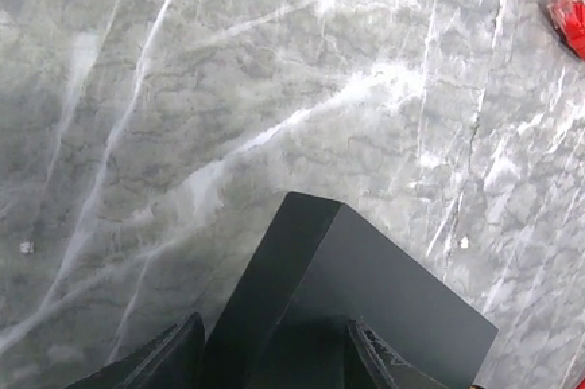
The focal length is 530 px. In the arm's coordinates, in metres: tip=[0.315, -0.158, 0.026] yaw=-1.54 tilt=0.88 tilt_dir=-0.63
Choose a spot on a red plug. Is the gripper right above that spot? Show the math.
Red plug: at (574, 20)
Where the gripper would land: (268, 329)
Gap right in the picture ≈ 0.150 m
Gap up in the picture ≈ 0.101 m
Picture right, in the arm's axes = (cos(yaw), sin(yaw)) = (cos(-1.54), sin(-1.54)) = (0.031, -1.000)
Picture up, in the arm's axes = (-sin(yaw), cos(yaw)) = (1.000, 0.031)
Move = gap right * picture right + gap up * picture up = 0.150 * (0.031, -1.000) + 0.101 * (1.000, 0.031) = (0.106, -0.147) m
Target = tip + move = (0.315, -0.158) + (0.106, -0.147) = (0.421, -0.305) m
Length of the move = sqrt(0.106^2 + (-0.147)^2) = 0.181 m
Lined up (within 0.02 m)? 0.181 >= 0.02, so no
